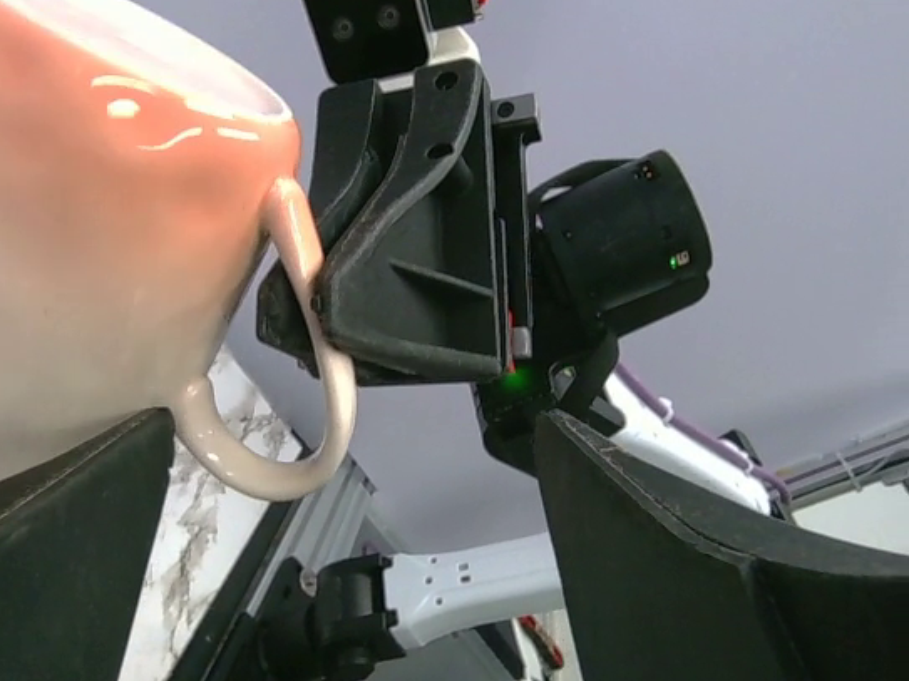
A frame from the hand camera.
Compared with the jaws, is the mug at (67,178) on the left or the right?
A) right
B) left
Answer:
B
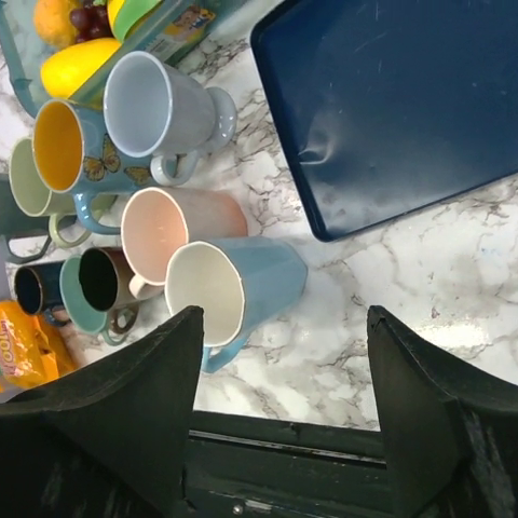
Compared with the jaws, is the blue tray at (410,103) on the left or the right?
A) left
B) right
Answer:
B
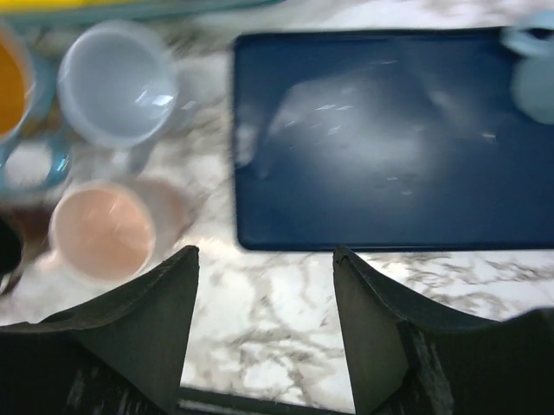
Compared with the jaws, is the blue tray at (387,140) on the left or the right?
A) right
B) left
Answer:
A
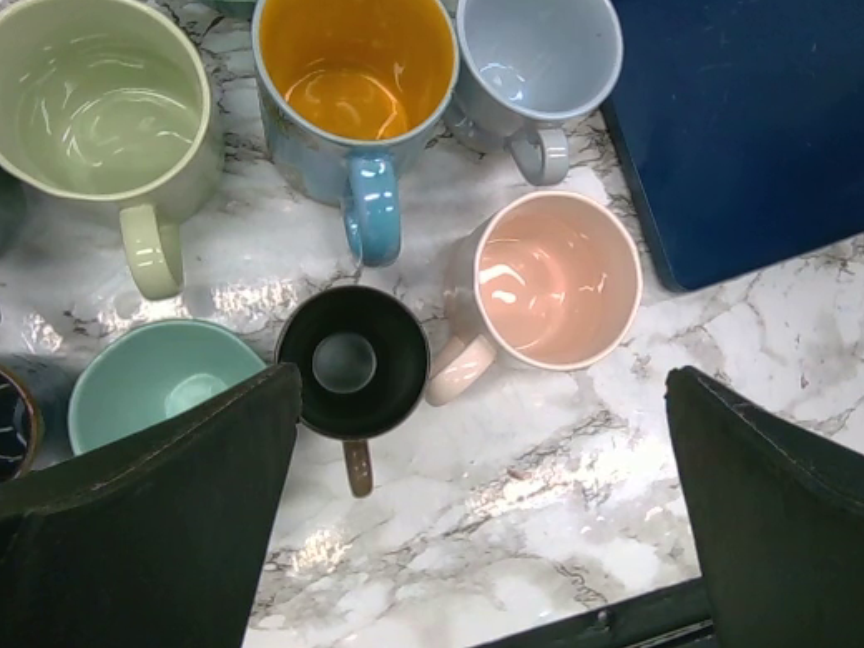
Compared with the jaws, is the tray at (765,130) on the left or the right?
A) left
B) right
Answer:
B
